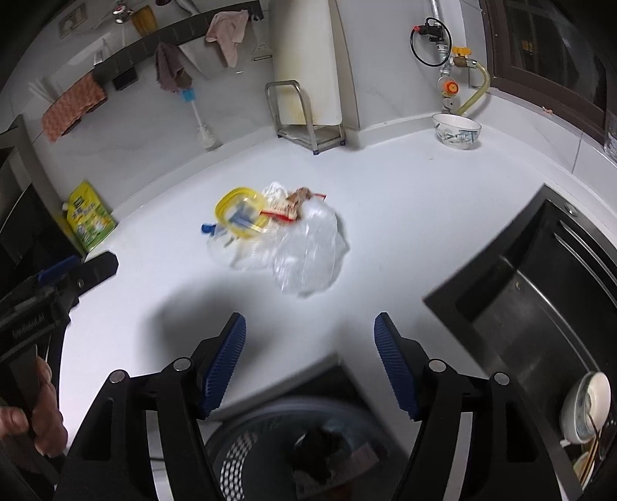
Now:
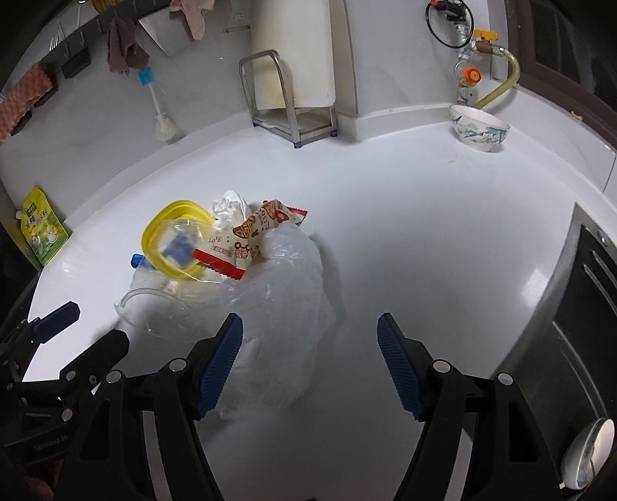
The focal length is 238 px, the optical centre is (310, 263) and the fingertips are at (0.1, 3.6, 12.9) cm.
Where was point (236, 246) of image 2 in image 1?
[288, 207]
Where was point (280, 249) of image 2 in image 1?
[313, 210]
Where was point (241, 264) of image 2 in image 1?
[291, 217]
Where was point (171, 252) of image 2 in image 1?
[235, 220]
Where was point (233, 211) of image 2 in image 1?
[279, 193]
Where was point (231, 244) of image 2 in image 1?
[285, 206]
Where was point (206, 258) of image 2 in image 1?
[269, 214]
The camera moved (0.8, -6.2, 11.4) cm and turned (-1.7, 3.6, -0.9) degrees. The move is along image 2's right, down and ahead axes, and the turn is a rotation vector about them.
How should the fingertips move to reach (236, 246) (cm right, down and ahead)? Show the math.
In image 1: (288, 207)
Lens distortion: too large to triangulate
Depth by eye ≈ 14.7 cm
Right of the camera = (x - centre x) · depth / focal length = (236 - 310) · 14.7 / 238 = -4.6 cm
Down from the camera = (y - centre y) · depth / focal length = (246 - 263) · 14.7 / 238 = -1.0 cm
Offset = (right, down, depth) - fingertips = (-4.6, -1.0, 14.7) - (0.1, 3.6, 12.9) = (-4.7, -4.6, 1.8) cm
Is that point where the fingertips would close? no
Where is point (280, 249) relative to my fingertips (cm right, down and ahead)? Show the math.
In image 1: (313, 210)
Lens distortion: small
Corrected for the turn = (313, 210) rotated by (1.7, -3.6, 0.9) degrees = (299, 202)
Disparity in y = 202 - 249 = -47 px
Pixels from centre = 202 - 263 = -61 px
Depth = (focal length · move down - pixels from centre · move ahead) / disparity = (238 · (-6.2) - (-61) · 11.4) / (-47) = (-1475.6 - (-695.4)) / (-47) = -780.2 / (-47) = 16.6 cm
Right of the camera = (x - centre x) · depth / focal length = (280 - 310) · 16.6 / 238 = -2.1 cm
Down from the camera = (y - centre y) · depth / focal length = (249 - 263) · 16.6 / 238 = -1.0 cm
Offset = (right, down, depth) - fingertips = (-2.1, -1.0, 16.6) - (0.1, 3.6, 12.9) = (-2.2, -4.6, 3.7) cm
Is that point where the fingertips would close? no
